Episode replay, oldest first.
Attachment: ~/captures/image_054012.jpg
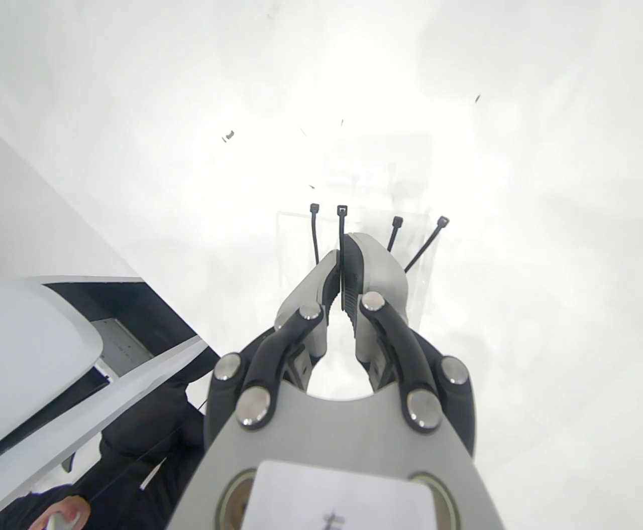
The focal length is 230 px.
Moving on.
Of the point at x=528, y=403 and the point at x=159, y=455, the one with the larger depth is the point at x=159, y=455.
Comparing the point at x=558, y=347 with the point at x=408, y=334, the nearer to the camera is the point at x=408, y=334.
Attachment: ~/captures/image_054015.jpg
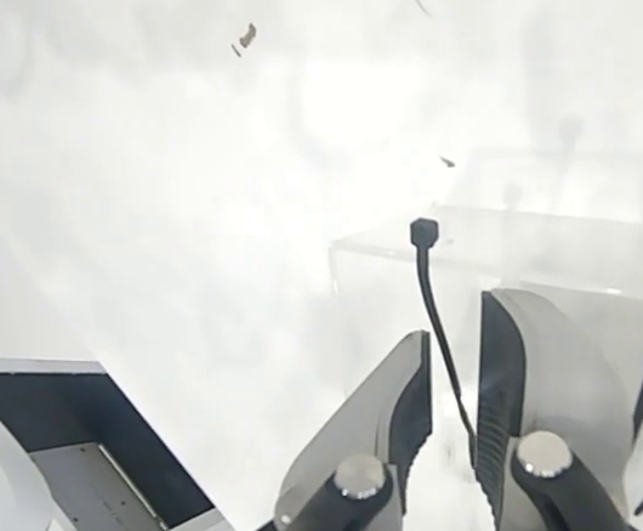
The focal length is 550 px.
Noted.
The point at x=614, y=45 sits four inches from the camera.
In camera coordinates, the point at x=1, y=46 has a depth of eleven inches.
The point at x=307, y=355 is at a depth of eight inches.
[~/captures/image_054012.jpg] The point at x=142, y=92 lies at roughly seven inches from the camera.
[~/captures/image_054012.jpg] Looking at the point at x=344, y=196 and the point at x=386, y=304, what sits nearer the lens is the point at x=386, y=304.
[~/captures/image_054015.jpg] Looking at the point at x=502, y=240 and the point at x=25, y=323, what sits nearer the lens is the point at x=502, y=240.
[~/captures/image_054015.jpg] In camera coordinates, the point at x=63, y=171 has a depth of eleven inches.
